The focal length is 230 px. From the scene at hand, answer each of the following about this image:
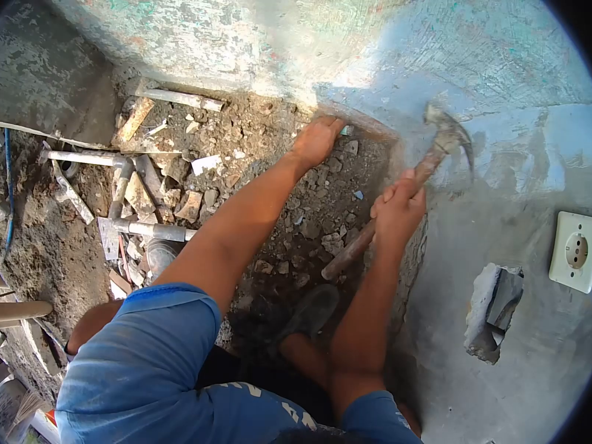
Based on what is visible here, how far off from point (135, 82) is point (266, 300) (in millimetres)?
679

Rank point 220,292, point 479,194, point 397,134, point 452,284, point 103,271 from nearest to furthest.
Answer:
point 220,292 < point 479,194 < point 452,284 < point 397,134 < point 103,271

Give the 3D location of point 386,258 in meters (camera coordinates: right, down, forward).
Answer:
(0.126, 0.049, 0.295)

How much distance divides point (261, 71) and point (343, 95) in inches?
6.50

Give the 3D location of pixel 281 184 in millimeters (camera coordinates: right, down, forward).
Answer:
(-22, -59, 351)

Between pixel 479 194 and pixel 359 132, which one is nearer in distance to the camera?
pixel 479 194

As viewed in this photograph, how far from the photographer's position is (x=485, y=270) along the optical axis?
24.6cm

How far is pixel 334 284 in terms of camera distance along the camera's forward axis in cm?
61.5

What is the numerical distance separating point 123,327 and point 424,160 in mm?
386

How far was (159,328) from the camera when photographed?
14.8 centimetres

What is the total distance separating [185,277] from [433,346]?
16.33 inches

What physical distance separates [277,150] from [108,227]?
53.9 centimetres

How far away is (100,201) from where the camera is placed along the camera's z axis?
502mm

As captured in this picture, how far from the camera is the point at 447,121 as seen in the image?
0.776 ft

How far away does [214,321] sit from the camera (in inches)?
7.97

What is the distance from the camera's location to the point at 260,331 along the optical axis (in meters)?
0.544

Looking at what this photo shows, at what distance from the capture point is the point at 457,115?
0.927 ft

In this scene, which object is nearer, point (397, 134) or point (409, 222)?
point (409, 222)

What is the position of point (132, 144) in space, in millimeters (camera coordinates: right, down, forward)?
(-445, -218, 480)

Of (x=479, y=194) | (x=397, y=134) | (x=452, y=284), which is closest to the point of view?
(x=479, y=194)

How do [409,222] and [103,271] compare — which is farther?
[103,271]

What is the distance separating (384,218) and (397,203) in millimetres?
29

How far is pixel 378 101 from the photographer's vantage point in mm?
362
